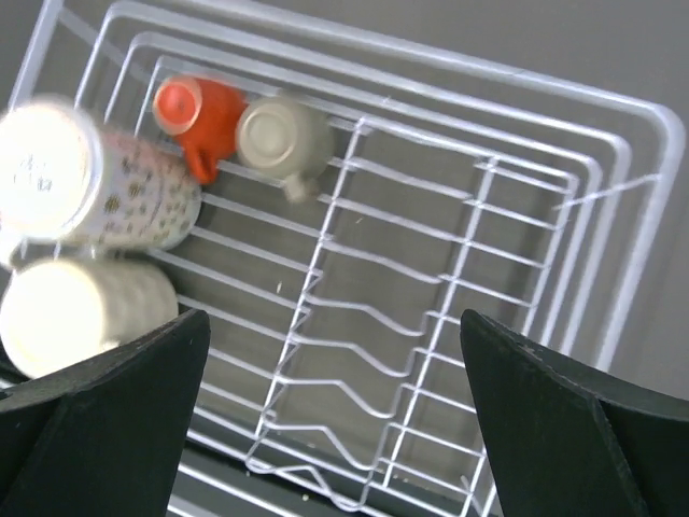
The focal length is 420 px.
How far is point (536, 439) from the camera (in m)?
0.09
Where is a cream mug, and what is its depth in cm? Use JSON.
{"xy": [82, 182], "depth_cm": 24.3}
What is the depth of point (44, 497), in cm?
6.7
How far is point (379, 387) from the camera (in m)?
0.35
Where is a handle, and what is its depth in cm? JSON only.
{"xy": [201, 166], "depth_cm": 33.1}
